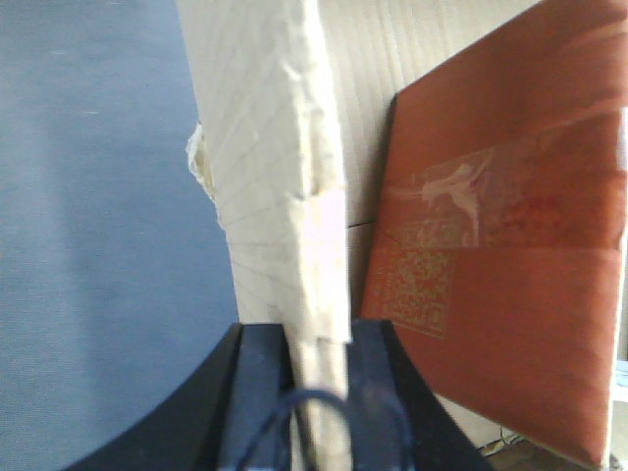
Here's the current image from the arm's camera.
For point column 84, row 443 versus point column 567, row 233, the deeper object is point column 84, row 443.
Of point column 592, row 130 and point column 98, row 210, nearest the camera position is point column 592, row 130.
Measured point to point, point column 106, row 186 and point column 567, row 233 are 49.0cm apart.
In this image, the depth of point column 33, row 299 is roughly 46.6cm.
